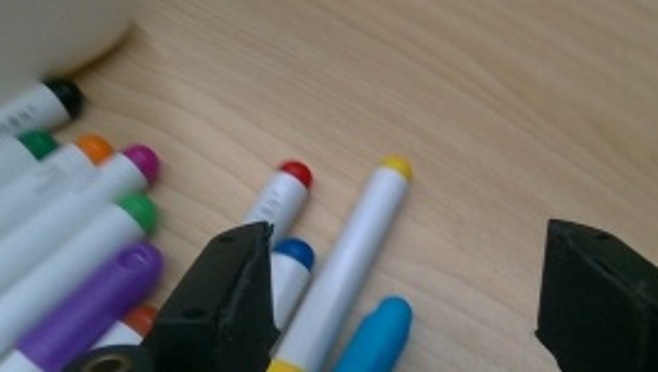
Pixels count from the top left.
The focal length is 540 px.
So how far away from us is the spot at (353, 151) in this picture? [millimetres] About 218 mm
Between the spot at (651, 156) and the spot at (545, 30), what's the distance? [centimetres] About 8 cm
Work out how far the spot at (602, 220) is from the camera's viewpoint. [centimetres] About 21 cm
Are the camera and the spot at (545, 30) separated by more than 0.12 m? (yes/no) Yes
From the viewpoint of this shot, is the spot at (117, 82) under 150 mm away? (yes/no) No
